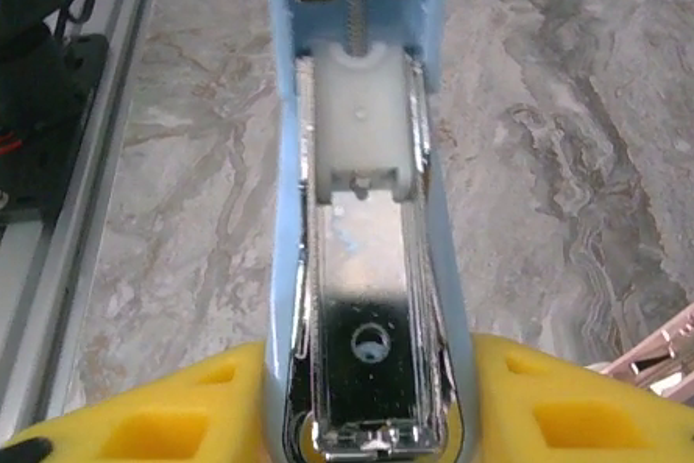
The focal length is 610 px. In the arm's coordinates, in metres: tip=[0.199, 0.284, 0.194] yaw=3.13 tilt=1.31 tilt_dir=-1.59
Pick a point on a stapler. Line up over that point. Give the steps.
Stapler: pixel (361, 236)
Spot straight below the gripper: (372, 373)
Offset right in the image ≈ -0.001 m
Offset up in the image ≈ 0.006 m
Image right, in the arm's axes = (cos(yaw), sin(yaw)) = (cos(3.13), sin(3.13)) = (-1.000, 0.012)
Image up, in the arm's axes = (-sin(yaw), cos(yaw)) = (-0.012, -1.000)
Move = offset right × image right + offset up × image up = -0.001 × (-1.000, 0.012) + 0.006 × (-0.012, -1.000) = (0.001, -0.006) m
Target = tip + move = (0.199, 0.284) + (0.001, -0.006) = (0.200, 0.278) m
Length of the move = √(0.001² + (-0.006)²) = 0.006 m
Already lined up (within 0.02 m)? 0.006 < 0.02, so yes
